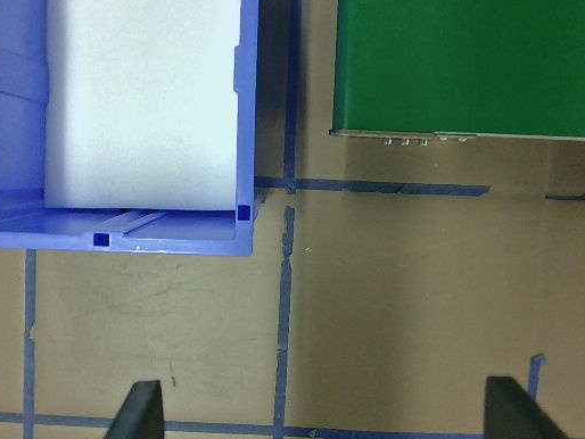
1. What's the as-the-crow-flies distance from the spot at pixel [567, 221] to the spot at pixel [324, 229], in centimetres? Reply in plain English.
Straight-line distance, the spot at pixel [567, 221] to the spot at pixel [324, 229]: 22.0 cm.
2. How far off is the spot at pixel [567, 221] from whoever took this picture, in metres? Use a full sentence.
Measured from the camera, the spot at pixel [567, 221] is 0.486 m away.
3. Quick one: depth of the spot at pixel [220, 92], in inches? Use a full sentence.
The z-distance from the camera to the spot at pixel [220, 92] is 17.7 in.
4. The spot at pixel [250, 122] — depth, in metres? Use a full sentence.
From where the picture was taken, the spot at pixel [250, 122] is about 0.344 m away.
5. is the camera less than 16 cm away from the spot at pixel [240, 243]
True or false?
false
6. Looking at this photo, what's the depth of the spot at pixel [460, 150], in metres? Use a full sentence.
In camera coordinates, the spot at pixel [460, 150] has a depth of 0.478 m.
